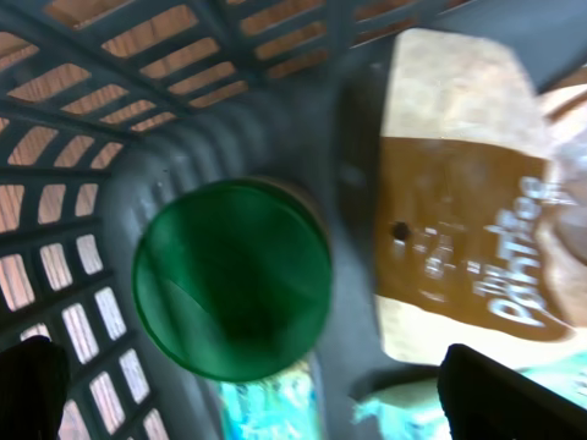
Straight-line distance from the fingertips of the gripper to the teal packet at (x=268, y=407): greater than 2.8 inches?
Yes
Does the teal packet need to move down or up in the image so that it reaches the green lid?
Up
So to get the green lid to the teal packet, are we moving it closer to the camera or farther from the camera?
Farther
